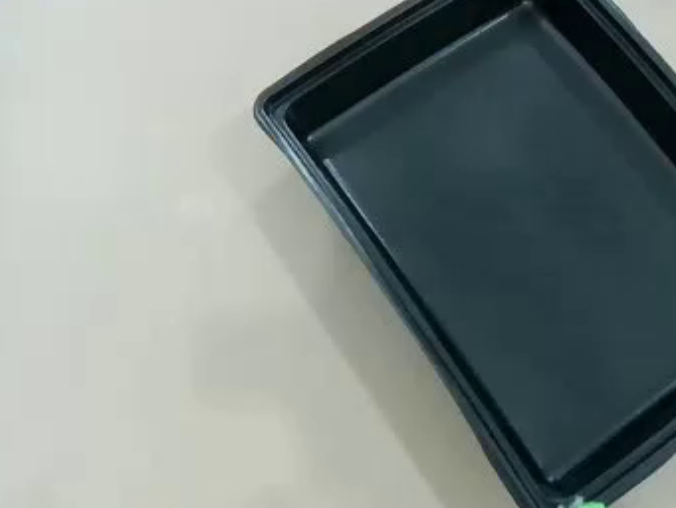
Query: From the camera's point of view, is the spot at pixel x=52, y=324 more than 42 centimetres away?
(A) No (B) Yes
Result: A
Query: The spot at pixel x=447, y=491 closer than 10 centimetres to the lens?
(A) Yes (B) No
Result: B
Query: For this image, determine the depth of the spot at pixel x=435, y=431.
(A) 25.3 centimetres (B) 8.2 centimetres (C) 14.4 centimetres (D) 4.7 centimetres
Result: A
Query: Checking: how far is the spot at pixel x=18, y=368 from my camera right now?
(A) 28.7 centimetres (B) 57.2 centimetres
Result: A
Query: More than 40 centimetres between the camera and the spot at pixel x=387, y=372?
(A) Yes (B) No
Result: B
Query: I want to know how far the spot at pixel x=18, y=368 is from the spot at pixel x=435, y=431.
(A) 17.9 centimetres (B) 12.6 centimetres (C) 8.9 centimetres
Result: A
